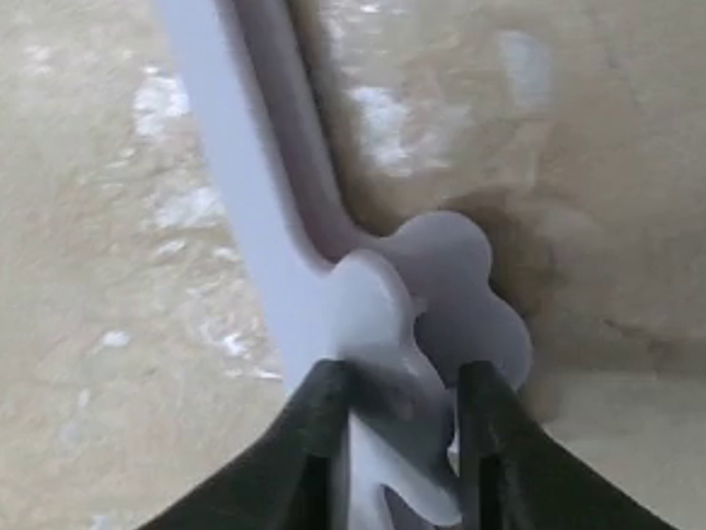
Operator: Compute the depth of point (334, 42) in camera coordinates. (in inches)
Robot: 5.8 inches
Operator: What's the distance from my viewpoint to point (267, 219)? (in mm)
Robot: 152 millimeters
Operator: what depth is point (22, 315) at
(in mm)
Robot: 199 millimeters
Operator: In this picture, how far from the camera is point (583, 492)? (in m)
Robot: 0.091 meters
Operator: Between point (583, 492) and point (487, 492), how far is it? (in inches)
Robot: 0.7 inches
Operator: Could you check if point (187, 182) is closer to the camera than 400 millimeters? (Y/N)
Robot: Y
